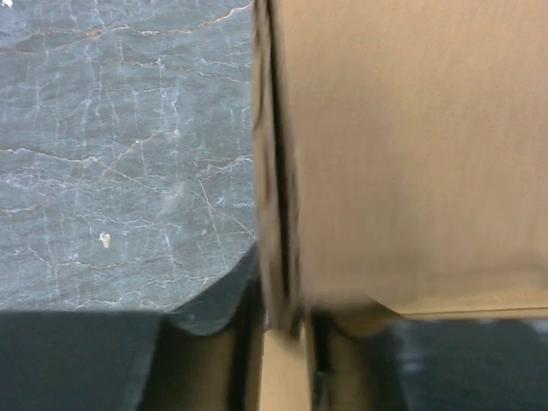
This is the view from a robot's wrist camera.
Taking 60 centimetres as the threshold, is the spot at pixel (7, 197) beyond it from the camera?
No.
How far is it from the spot at pixel (81, 30) over to the spot at pixel (79, 284)? Roughly is fine. Say it as you would aloud.
Nineteen centimetres.
Please determine how far apart the spot at pixel (5, 147) and the spot at pixel (127, 96) are. Roughly is fine. Say it as you would aloud.
Nine centimetres.
Let me know the depth of the spot at pixel (6, 43). Roughly is fine. Say it as you would aloud.
Twenty-eight centimetres.
distance from camera to the spot at pixel (127, 96)? Roughly is fine. Say it as you would aloud.
Twenty-seven centimetres.
How far into the scene is the spot at pixel (35, 242), counting from the camera? Roughly is fine. Say it as you would aloud.
Twenty-four centimetres.
What's the camera depth reading for the spot at pixel (5, 147)? Roughly is fine. Say it as you would aloud.
Twenty-six centimetres.
